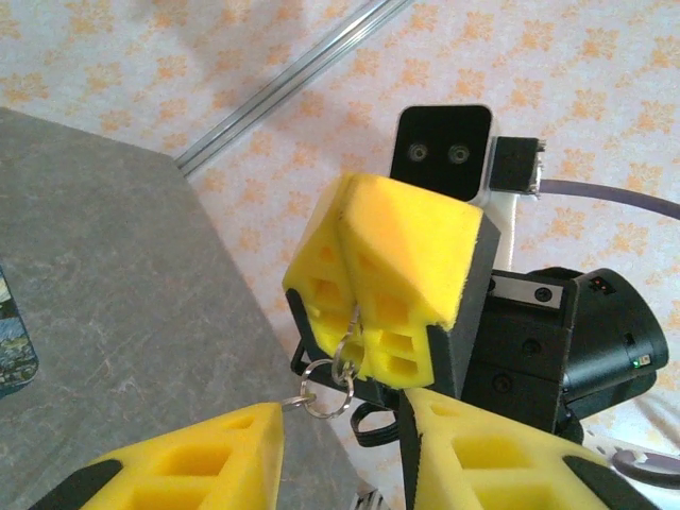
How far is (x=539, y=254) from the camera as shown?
69.7 centimetres

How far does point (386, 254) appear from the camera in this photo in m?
0.092

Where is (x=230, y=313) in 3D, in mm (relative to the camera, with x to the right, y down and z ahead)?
(-171, 95, 682)

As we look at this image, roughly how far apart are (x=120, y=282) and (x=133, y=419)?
17.2 centimetres

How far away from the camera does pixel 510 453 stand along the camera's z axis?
69 millimetres

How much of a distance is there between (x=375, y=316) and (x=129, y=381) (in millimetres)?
422

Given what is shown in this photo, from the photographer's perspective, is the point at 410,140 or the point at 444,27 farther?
the point at 444,27

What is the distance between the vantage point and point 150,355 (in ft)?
1.594

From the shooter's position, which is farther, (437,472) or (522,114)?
(522,114)

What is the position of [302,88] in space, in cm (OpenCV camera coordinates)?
(-6.2, -31.7, 79.0)

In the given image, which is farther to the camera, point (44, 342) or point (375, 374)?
point (44, 342)

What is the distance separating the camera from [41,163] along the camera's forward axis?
0.510 meters

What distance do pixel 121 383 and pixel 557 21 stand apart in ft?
2.670

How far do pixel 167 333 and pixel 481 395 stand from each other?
1.561 ft

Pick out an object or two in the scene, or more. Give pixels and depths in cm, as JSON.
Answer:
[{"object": "key", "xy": [347, 332], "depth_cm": 11.5}]

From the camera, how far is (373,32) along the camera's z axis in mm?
751

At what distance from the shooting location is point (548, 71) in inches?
26.69

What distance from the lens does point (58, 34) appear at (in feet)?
1.538
